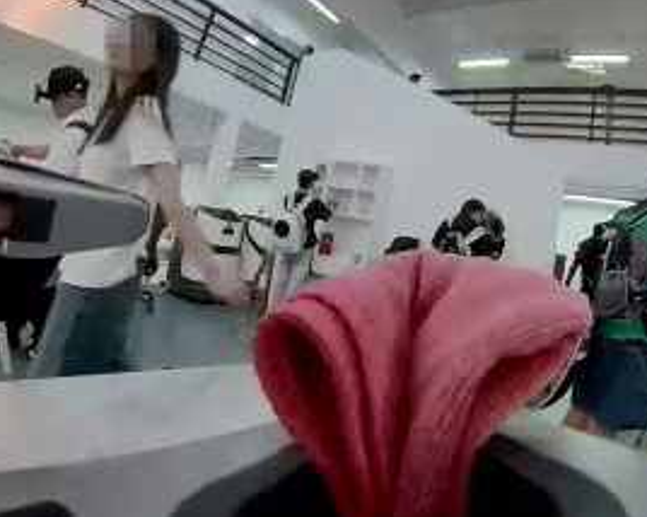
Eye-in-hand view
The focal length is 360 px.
The depth of point <199, 85> is 4.1 meters.
The depth of point <496, 150> is 3.1 meters.
The depth of point <380, 189> is 3.9 meters.
The depth of point <377, 117> is 3.9 meters.
The depth of point <278, 32> is 4.9 meters.
The depth of point <220, 37> is 4.2 meters.
The direct distance between point <377, 117> and point <199, 85> works out to 2.2 meters.
Measured in 3D, the distance from point <276, 356> to point <496, 150> is 3.6 meters.
